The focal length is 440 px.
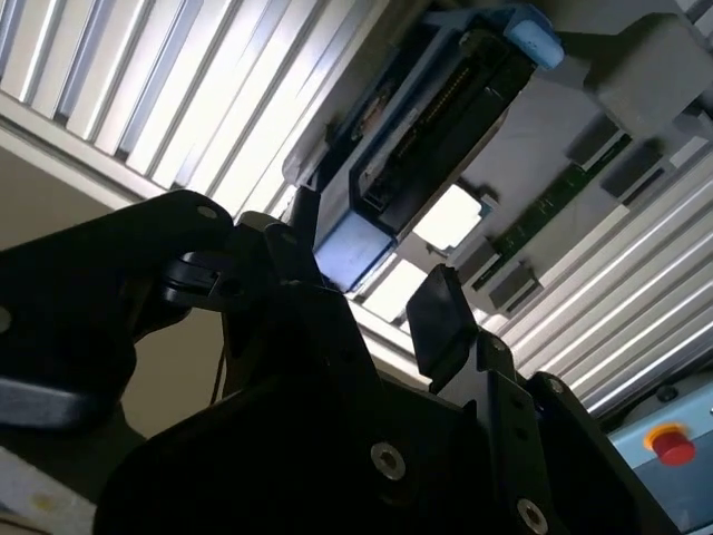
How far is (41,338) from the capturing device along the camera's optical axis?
0.06 m

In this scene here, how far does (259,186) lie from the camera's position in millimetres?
306

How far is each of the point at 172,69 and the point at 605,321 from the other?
374 mm

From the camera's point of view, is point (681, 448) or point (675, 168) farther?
point (681, 448)

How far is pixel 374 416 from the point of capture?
7.2 cm

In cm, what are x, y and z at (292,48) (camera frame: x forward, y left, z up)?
(26.0, 3.7, 12.8)

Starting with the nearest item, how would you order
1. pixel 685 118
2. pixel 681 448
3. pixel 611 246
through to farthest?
pixel 685 118
pixel 611 246
pixel 681 448

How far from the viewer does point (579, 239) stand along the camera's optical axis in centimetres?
31.6

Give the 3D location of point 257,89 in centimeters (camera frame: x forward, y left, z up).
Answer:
(27.2, 6.0, 10.8)

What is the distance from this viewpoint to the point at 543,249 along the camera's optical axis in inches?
12.59

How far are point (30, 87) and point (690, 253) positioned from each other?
472 mm

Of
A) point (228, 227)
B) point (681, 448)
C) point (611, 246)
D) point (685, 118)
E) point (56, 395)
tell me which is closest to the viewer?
point (56, 395)

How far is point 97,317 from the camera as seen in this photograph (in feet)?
0.23

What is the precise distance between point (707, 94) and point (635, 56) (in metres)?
0.17

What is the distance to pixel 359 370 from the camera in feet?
0.26

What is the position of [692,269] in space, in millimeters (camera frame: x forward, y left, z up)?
(340, -263, -3)

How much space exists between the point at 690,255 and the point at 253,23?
350 mm

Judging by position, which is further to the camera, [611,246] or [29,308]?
[611,246]

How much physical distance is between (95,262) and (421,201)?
0.10 meters

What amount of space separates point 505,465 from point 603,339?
0.36 m

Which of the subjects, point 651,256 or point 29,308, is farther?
point 651,256

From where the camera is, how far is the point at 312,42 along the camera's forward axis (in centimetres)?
25.8

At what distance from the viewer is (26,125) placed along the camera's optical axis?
286 millimetres
